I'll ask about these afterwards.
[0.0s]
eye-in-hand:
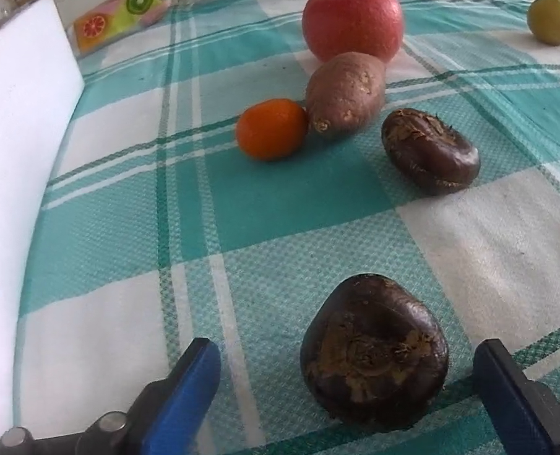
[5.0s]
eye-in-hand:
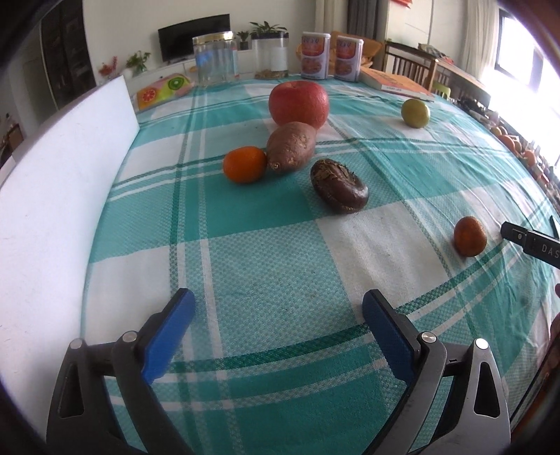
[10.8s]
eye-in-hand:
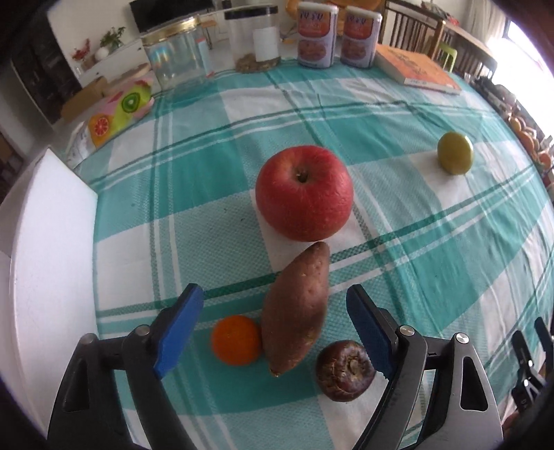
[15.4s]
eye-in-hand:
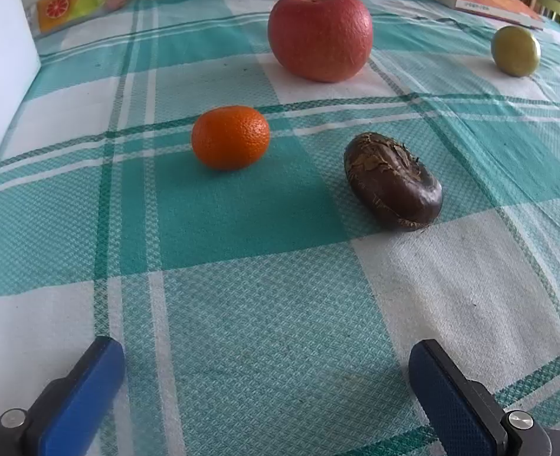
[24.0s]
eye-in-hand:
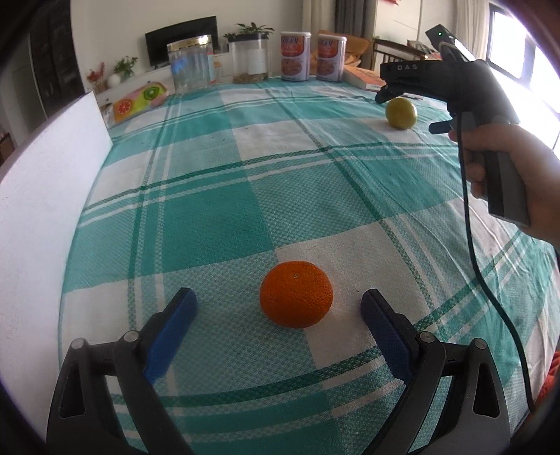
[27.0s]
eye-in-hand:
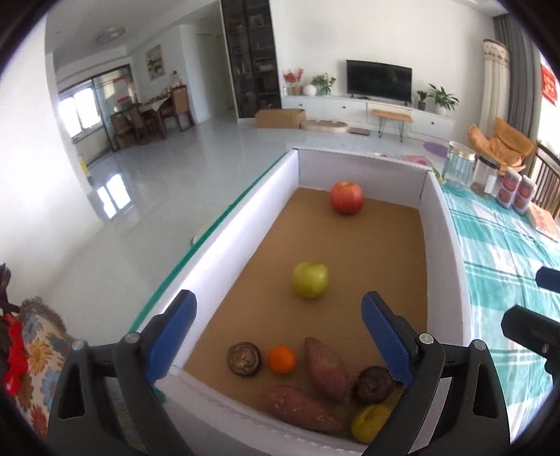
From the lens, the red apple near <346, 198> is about 0.380 meters away.
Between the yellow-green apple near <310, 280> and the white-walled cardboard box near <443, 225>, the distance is 0.211 meters.
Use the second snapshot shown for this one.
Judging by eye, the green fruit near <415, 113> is 0.238 meters from the camera.
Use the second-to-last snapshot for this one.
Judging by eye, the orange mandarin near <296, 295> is 0.090 meters from the camera.
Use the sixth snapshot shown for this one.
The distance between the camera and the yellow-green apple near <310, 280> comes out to 0.264 meters.
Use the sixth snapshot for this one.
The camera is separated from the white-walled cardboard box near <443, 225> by 0.245 meters.
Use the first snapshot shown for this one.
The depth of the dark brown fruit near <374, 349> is 0.089 meters.
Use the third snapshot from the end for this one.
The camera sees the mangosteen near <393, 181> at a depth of 0.131 meters.
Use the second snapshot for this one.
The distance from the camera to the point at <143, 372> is 0.051 meters.
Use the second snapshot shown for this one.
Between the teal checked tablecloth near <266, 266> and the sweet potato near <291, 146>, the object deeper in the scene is the sweet potato.
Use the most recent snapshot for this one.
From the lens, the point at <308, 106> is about 2.522 meters away.
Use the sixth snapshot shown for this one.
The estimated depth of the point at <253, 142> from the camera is 2.391 meters.
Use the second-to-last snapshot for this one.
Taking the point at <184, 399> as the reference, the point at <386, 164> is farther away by 0.116 meters.
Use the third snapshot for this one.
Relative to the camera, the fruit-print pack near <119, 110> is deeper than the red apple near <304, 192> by 0.100 meters.
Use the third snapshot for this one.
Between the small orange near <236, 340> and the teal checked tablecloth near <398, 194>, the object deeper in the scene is the teal checked tablecloth.
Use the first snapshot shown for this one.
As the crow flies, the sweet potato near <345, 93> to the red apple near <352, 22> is 0.074 meters.
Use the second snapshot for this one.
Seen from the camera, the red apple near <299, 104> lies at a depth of 0.187 meters.
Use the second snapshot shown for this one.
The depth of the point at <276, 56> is 0.353 meters.
